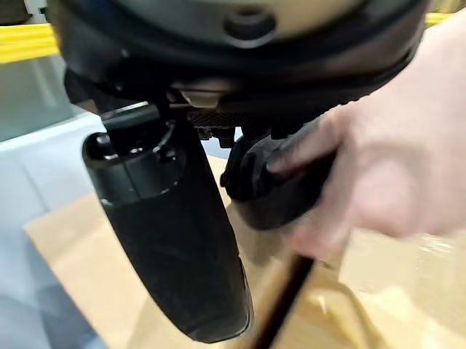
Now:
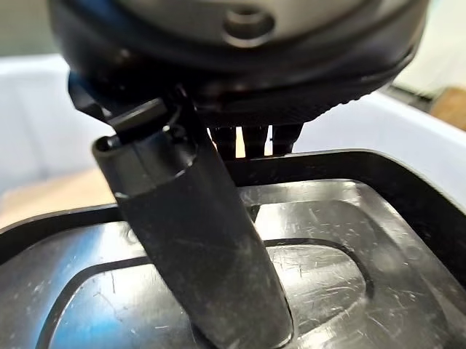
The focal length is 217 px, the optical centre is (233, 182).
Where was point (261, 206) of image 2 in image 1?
hidden
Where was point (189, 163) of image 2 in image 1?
moved
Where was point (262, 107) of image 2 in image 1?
on the gripper
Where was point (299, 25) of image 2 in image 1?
on the gripper
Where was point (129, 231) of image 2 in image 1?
hidden
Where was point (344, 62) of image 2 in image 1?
on the gripper
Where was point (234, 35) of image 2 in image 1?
on the gripper
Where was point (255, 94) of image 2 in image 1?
on the gripper
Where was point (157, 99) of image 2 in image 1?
on the gripper
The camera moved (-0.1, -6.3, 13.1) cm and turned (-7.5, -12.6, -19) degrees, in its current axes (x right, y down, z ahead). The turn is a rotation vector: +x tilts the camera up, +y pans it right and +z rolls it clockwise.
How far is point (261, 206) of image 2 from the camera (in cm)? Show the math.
Match in image 1: hidden, so can't triangulate
Estimated depth ≈ 13.9 cm
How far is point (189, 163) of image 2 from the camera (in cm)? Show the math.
Match in image 1: it moved, so can't triangulate
Estimated depth ≈ 5.5 cm
